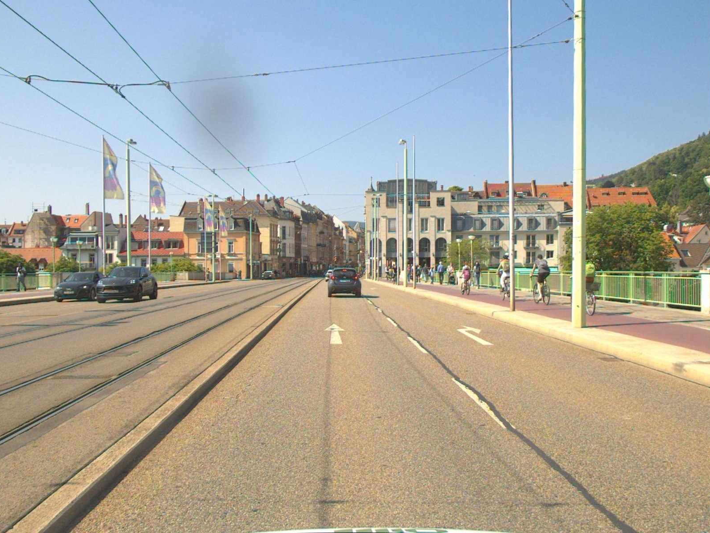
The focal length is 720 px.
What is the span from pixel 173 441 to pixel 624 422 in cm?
436

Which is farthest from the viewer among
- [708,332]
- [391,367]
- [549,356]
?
[708,332]

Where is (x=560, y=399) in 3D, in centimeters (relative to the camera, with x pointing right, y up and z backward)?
(239, -148, -835)

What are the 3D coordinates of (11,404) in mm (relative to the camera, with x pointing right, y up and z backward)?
(-3644, -1393, -7600)

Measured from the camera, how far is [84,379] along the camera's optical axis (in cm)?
924

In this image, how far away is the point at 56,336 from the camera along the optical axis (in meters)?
15.0

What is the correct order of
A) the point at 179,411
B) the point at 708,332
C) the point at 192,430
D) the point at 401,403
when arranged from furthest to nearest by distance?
the point at 708,332
the point at 401,403
the point at 179,411
the point at 192,430

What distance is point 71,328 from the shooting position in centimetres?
1687

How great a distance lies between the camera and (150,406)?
24.0 ft

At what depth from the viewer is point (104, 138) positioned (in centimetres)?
4816

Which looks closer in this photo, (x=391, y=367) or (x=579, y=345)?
(x=391, y=367)

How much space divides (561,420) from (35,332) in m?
12.8

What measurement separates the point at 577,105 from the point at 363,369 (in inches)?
351

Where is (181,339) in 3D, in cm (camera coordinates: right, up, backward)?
(-347, -138, -1431)

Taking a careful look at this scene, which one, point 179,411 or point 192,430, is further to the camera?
point 179,411

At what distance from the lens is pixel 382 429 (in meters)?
6.71

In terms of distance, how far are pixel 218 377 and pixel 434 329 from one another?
29.7 ft

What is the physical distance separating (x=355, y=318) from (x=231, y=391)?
495 inches

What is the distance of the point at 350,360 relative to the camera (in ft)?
38.3

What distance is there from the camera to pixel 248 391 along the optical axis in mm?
8840

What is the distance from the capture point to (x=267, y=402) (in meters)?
8.03

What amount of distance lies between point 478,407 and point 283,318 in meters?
13.6

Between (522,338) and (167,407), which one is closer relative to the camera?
(167,407)
